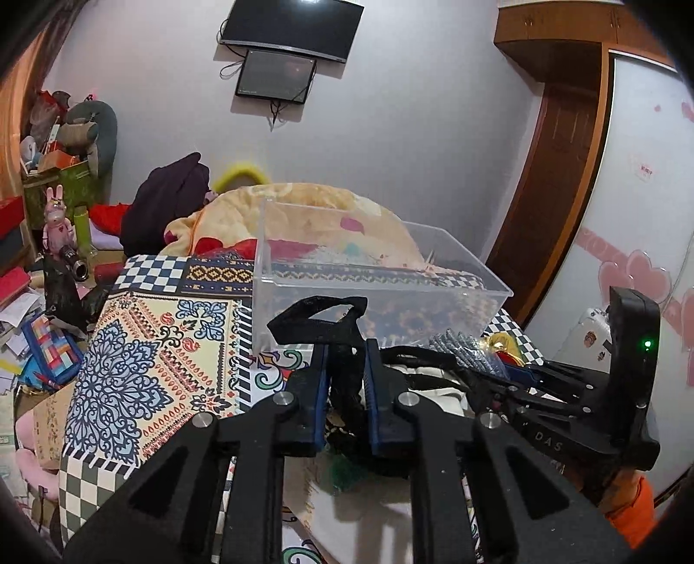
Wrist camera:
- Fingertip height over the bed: 7.6 cm
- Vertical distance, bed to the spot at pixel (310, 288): 7.0 cm
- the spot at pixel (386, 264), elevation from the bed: 0.0 cm
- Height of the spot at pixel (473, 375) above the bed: 5.1 cm
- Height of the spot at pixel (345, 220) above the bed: 5.8 cm
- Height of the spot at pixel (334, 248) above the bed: 2.1 cm
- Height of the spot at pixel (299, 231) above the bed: 3.8 cm
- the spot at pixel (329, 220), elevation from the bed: 5.6 cm
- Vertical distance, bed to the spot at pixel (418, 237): 5.0 cm
